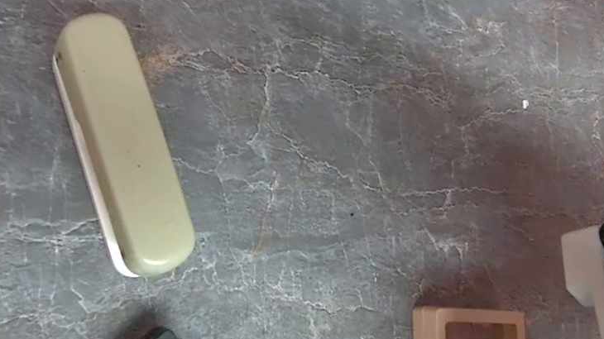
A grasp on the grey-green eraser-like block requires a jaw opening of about 3 cm.
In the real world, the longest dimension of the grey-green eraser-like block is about 10 cm.
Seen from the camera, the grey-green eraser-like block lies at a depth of 23 cm.
